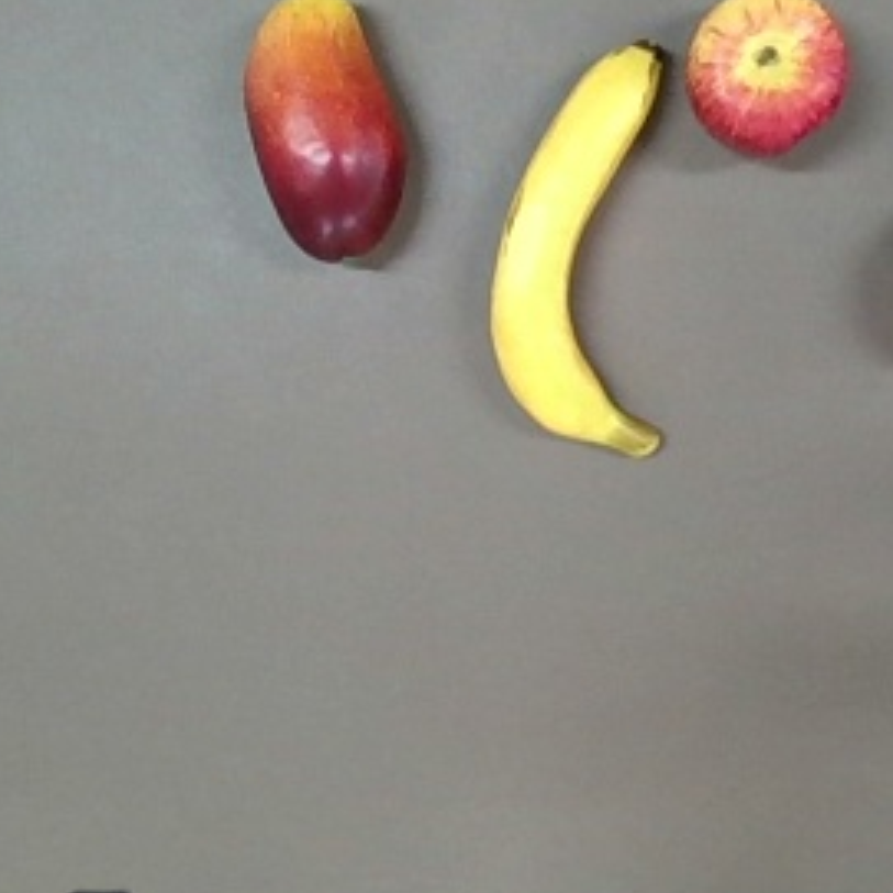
If the goal is to get the apple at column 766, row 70 farther from the photo's vertical midline, should I tap its left or right side?
a: right
b: left
b: left
Which is nearer the left edge of the frame, the apple or the banana?
a: the banana
b: the apple
a: the banana
